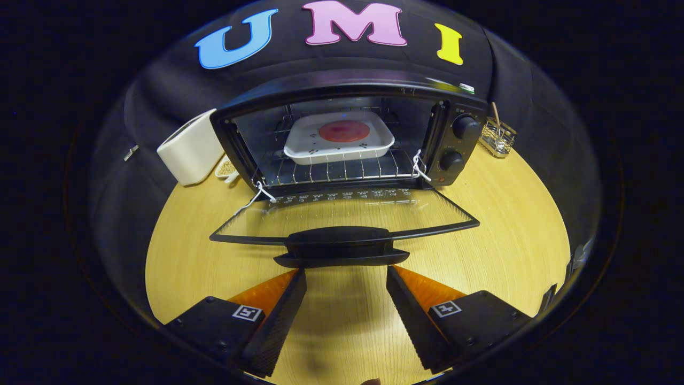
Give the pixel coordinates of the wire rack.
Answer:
(342,170)

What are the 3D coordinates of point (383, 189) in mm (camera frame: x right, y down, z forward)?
(57, -19, 267)

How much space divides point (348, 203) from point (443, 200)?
162mm

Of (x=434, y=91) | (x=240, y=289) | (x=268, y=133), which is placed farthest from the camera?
(x=268, y=133)

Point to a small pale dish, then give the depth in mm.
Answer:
(226, 168), 348 mm

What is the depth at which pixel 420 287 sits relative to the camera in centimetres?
9.9

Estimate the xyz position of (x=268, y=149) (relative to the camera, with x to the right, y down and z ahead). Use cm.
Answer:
(-13.6, -10.0, 27.3)

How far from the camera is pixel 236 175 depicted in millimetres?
328

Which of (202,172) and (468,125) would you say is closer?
(468,125)

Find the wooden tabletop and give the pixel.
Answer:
(507, 224)

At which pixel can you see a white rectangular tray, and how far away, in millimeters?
[320, 144], 223 millimeters

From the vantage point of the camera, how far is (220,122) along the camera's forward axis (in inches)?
5.68

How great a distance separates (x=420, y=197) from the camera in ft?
0.91

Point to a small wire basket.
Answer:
[498, 138]

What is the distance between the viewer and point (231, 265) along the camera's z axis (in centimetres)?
21.0

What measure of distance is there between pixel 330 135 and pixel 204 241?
12.25 inches

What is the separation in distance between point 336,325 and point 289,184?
0.23 m

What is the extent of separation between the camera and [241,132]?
17.7 centimetres

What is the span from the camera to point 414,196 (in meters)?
0.28

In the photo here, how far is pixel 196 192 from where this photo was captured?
1.090ft

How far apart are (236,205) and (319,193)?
0.567ft

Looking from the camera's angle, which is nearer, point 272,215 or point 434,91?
point 434,91

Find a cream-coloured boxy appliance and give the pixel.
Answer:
(191, 147)
